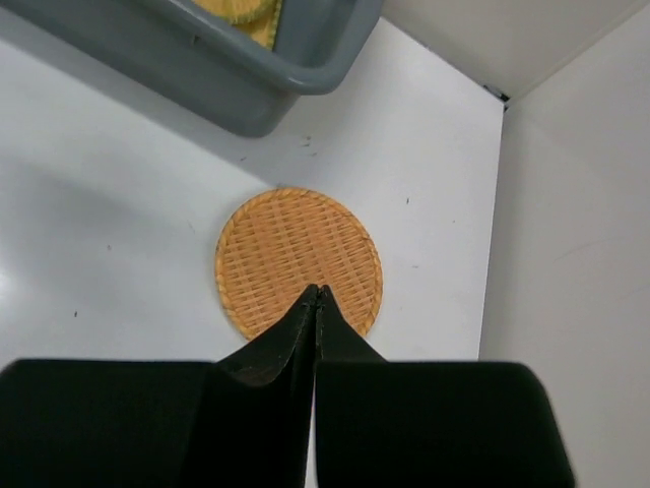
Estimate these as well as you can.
Input: What's the range from the camera to the spot at pixel (103, 298), in centimetres? A rough figure will do. Digits only.
Output: 33
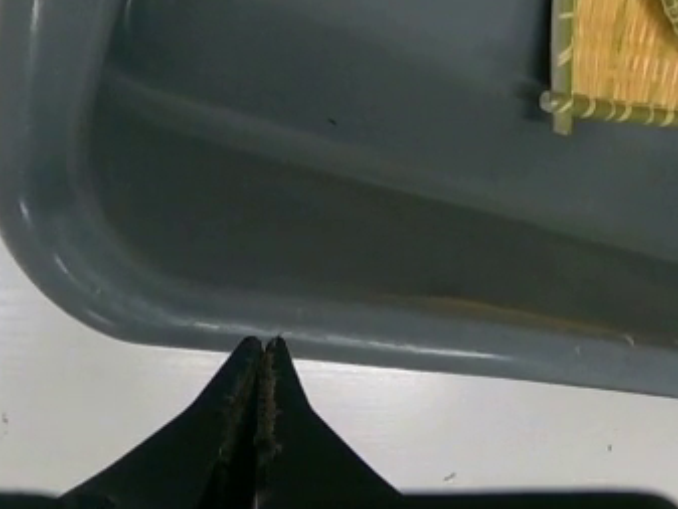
Input: What's the range from the camera to the spot at pixel (172, 190), in centimetres? A rough figure will do. Digits only.
Output: 25
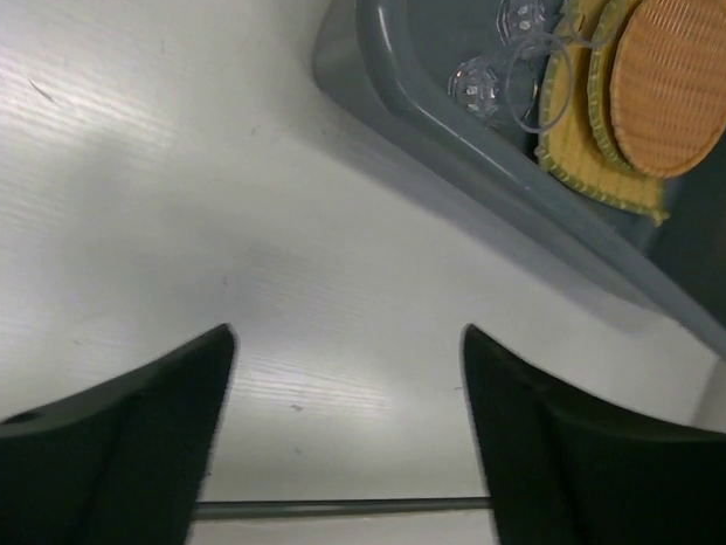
Input: What's the range from the camera to the spot at pixel (295, 173), in centimetres? A rough figure will do. Digits only.
Output: 32
